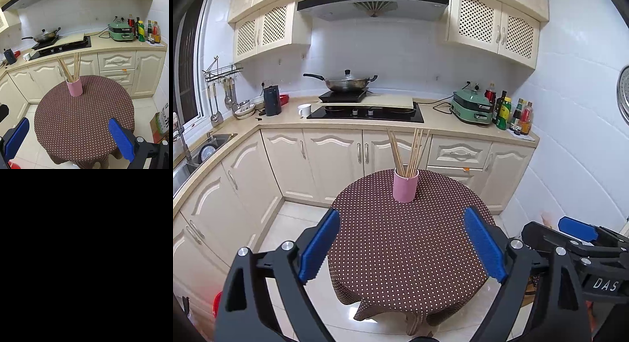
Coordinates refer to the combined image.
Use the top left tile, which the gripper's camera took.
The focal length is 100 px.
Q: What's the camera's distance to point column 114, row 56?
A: 0.936 meters.
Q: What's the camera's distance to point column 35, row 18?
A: 1.125 meters.
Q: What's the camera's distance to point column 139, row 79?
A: 1.086 meters.
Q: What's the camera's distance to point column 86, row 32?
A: 1.305 meters.
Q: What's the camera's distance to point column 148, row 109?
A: 1.159 meters.
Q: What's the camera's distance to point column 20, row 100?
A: 1.321 meters.
